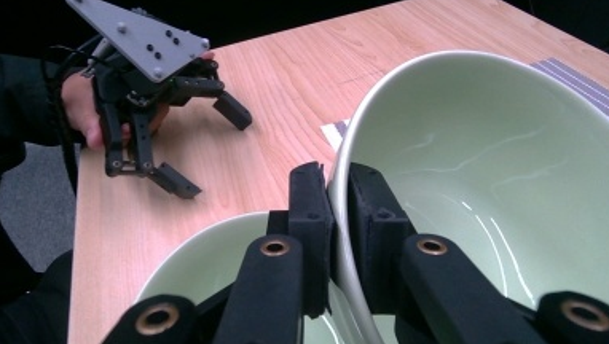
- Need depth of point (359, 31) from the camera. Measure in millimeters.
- I'd say 485 millimeters.
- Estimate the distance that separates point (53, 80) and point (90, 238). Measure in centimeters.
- About 13.2 centimeters apart.
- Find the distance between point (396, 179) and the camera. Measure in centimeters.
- It's about 17.2 centimeters away.
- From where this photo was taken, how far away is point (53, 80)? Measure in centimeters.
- That's 27.6 centimeters.
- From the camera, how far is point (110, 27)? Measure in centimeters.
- 22.6 centimeters.
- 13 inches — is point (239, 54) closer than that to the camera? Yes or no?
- no
